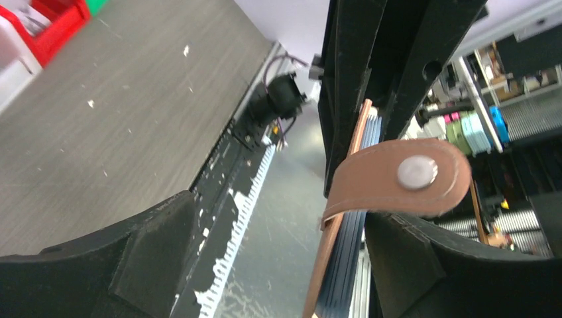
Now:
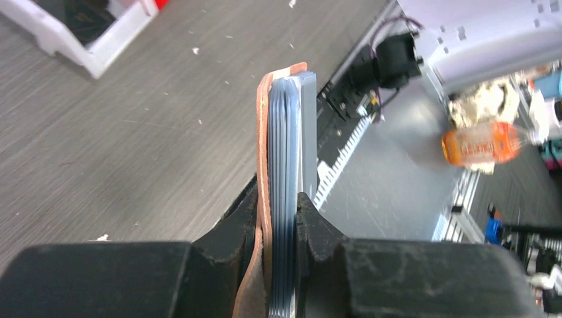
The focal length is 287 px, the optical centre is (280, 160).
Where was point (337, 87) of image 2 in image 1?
[240, 122]
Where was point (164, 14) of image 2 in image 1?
[50, 71]
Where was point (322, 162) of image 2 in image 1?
[237, 193]
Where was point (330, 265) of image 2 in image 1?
on the gripper
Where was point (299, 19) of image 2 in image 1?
[194, 65]
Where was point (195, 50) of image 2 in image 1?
[90, 103]
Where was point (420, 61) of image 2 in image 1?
[304, 96]
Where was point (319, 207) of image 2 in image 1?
[242, 236]
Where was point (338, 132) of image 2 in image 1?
[248, 163]
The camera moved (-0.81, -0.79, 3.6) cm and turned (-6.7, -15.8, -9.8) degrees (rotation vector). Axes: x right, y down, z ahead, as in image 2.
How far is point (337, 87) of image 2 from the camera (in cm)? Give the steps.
Same point in image 1: (240, 122)
Lens distortion: small
With the camera's turn undone = (240, 122) rotated by (6.7, 15.8, 9.8) degrees = (330, 87)
Parallax in x = 330 - 337 = -7 px, too small to triangulate
Depth ≈ 56.9 cm
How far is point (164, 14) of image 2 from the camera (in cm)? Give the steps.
Same point in image 1: (50, 71)
Lens distortion: small
With the camera's turn undone = (50, 71) rotated by (6.7, 15.8, 9.8) degrees = (169, 21)
Parallax in y = 21 - 14 = 7 px, too small to triangulate
Depth ≈ 39.8 cm
